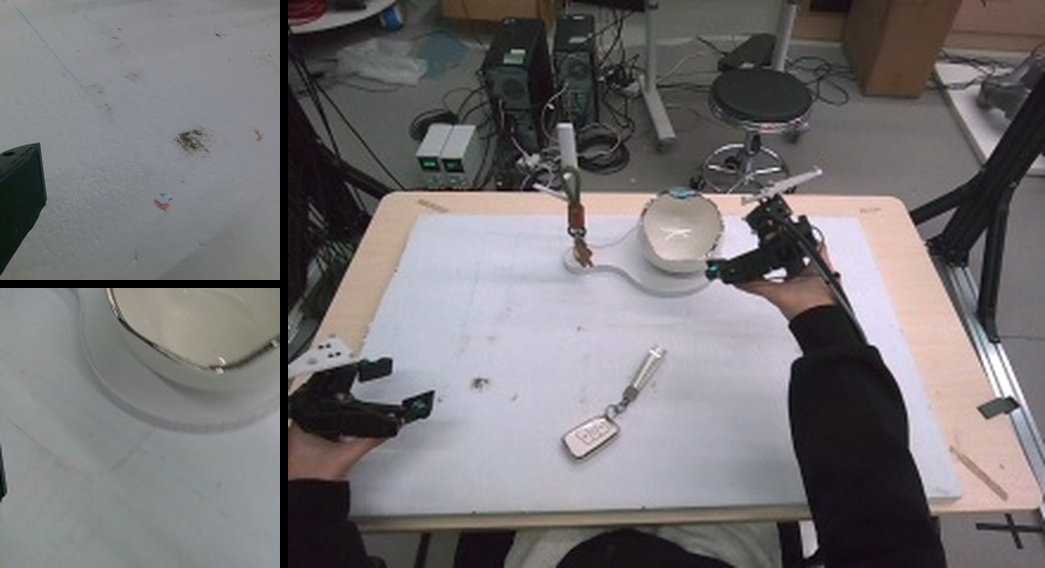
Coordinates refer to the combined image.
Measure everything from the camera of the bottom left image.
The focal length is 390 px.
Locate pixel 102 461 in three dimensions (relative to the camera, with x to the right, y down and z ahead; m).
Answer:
(-0.024, 0.021, 0.248)

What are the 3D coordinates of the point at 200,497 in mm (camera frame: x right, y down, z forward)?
(37, 42, 237)

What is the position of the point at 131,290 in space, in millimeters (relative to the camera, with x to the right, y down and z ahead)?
(-5, -86, 237)

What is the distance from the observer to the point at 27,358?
28.0 centimetres

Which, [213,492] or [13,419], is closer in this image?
[213,492]

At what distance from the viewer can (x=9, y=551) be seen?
0.229m

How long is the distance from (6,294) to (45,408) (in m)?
0.111

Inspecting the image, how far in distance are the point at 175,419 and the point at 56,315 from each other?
0.421 ft

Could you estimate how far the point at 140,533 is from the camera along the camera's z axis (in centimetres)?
23.0

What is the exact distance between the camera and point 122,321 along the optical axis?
20.7cm

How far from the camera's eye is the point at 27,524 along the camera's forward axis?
23.4 cm

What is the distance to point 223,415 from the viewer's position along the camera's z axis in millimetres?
245

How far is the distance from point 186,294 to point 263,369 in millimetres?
107

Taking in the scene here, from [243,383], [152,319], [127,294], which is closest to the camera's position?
[243,383]

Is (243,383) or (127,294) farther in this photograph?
(127,294)

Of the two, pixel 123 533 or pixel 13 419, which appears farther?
pixel 13 419

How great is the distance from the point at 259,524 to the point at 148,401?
0.328 ft

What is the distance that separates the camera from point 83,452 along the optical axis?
0.821 ft

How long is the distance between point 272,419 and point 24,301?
0.207 m

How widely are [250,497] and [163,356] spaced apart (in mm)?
103

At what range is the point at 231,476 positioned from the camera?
24.2cm

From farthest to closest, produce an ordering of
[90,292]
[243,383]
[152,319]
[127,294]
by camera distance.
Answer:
[90,292] > [152,319] > [127,294] > [243,383]

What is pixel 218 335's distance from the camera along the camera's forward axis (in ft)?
0.870
